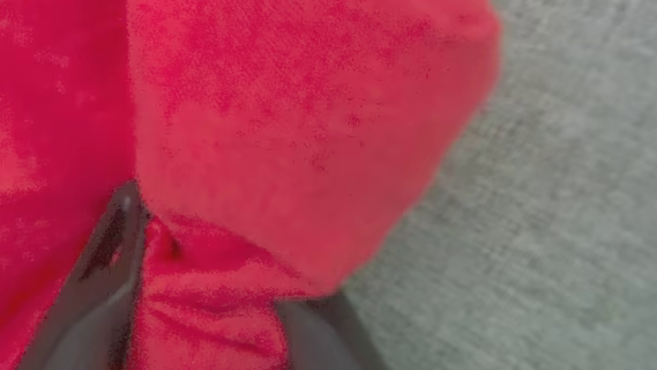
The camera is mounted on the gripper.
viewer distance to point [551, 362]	8.3cm
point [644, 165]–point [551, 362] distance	2.7cm
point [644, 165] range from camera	8.1cm
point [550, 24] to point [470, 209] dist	2.6cm
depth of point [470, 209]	8.6cm
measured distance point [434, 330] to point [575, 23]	4.5cm
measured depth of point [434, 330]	8.8cm
